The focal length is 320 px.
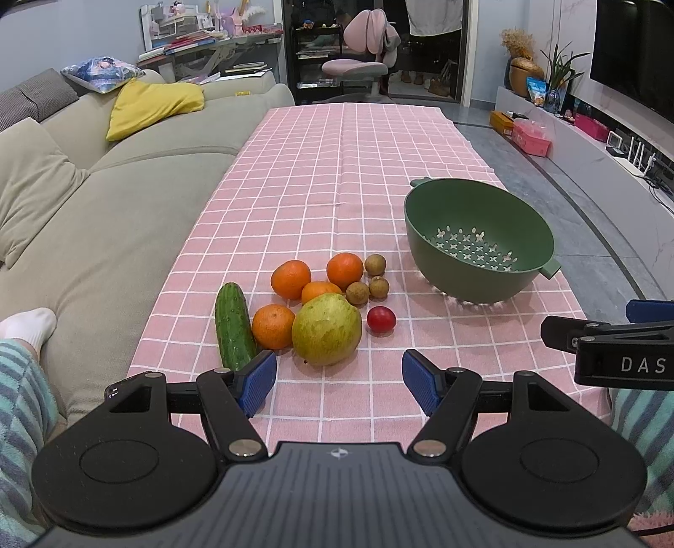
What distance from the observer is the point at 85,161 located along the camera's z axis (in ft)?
2.655

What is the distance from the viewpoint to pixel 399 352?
1.034ft

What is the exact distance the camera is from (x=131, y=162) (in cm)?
74.2

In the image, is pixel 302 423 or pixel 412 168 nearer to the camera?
pixel 302 423

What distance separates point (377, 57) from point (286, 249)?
7.350 ft

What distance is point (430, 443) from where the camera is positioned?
61mm

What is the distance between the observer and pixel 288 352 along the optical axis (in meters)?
0.319

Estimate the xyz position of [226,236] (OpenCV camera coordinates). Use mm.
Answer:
(-177, -68, 463)

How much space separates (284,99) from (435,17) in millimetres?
2395

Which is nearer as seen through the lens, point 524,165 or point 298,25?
point 524,165

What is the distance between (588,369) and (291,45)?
2952 mm

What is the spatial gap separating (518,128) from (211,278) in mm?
2201

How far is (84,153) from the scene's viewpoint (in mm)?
804

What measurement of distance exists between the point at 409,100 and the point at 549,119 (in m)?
1.409

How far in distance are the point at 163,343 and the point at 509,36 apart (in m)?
3.016

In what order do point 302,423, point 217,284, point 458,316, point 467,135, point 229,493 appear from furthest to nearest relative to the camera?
point 467,135 > point 217,284 > point 458,316 > point 302,423 > point 229,493

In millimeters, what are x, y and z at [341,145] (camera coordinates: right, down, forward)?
(2, -319, 699)

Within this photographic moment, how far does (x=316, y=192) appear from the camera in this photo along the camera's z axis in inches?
21.29

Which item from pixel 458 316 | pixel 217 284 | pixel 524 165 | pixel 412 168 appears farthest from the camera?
pixel 524 165

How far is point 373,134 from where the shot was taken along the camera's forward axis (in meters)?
0.749

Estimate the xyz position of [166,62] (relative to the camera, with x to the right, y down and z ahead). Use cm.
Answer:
(-107.3, -133.6, 135.8)

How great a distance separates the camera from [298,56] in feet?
7.258

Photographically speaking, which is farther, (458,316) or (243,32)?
(243,32)
